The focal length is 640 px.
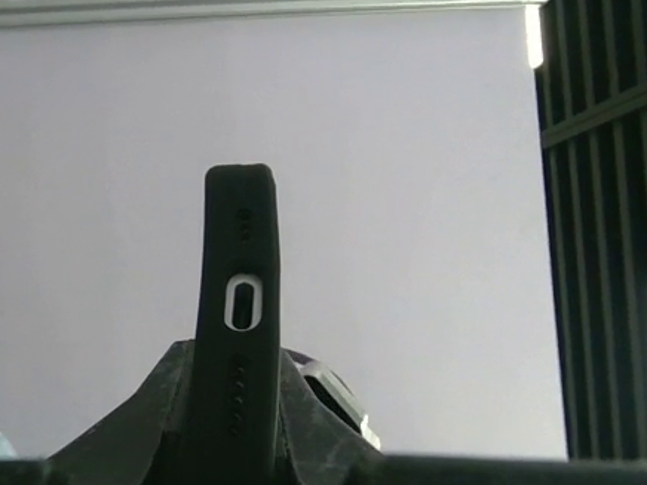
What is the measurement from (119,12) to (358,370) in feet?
1.875

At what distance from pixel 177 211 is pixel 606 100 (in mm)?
2264

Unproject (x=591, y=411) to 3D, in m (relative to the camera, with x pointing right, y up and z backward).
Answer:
(1.109, -0.715, -2.831)

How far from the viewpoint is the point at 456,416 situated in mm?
900

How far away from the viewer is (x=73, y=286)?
0.804 m

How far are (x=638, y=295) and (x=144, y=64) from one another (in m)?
2.230

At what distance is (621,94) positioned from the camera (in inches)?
100.99

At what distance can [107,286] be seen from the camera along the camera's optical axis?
0.814m

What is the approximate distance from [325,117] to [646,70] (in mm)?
1957

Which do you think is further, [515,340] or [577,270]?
[577,270]

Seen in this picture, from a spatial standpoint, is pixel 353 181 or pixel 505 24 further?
pixel 505 24

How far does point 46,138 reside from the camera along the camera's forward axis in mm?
810

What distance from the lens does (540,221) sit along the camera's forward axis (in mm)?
945

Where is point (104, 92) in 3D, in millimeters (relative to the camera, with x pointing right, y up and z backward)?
(-292, 200, -830)

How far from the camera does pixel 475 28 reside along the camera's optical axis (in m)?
0.943

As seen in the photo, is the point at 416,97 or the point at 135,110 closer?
the point at 135,110

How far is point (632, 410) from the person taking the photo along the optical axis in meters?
2.620

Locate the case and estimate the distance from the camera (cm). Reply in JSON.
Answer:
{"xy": [239, 295], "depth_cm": 9.8}
